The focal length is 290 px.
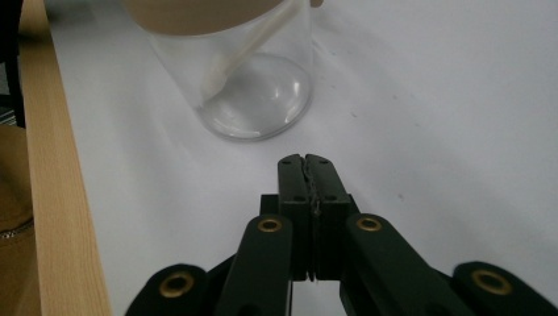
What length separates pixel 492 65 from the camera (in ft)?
0.561

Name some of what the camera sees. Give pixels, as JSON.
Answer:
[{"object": "jar", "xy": [254, 84]}]

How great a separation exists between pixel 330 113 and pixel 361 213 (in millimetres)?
106

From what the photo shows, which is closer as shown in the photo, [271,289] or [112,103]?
[271,289]

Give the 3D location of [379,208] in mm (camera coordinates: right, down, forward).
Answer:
(50, 25, 140)

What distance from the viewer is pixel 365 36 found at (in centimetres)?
19.7

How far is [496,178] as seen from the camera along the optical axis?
140 mm

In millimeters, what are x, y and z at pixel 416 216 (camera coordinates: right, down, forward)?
(66, 28, 136)

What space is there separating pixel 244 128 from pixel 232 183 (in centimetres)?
3.5

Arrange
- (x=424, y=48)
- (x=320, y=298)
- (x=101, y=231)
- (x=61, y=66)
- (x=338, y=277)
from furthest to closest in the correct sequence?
(x=61, y=66), (x=424, y=48), (x=101, y=231), (x=320, y=298), (x=338, y=277)

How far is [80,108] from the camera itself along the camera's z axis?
0.202m

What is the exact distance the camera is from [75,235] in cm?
15.6

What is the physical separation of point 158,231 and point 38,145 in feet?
0.386

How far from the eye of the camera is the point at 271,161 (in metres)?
0.161

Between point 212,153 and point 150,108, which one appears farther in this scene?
point 150,108

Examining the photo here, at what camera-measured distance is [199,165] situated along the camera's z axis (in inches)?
6.53

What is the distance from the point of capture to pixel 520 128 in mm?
150

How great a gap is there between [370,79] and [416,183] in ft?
0.237
